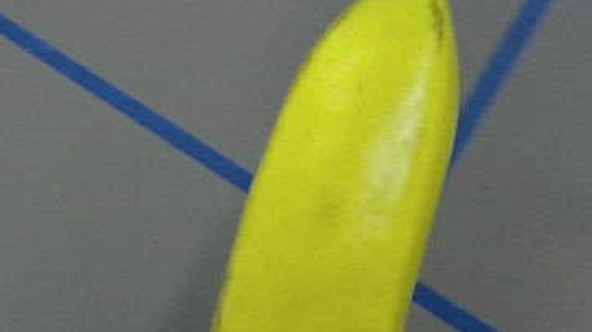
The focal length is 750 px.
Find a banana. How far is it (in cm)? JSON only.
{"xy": [308, 329], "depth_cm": 12.5}
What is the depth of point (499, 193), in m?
0.337
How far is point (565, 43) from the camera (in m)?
0.329
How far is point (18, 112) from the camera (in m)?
0.410
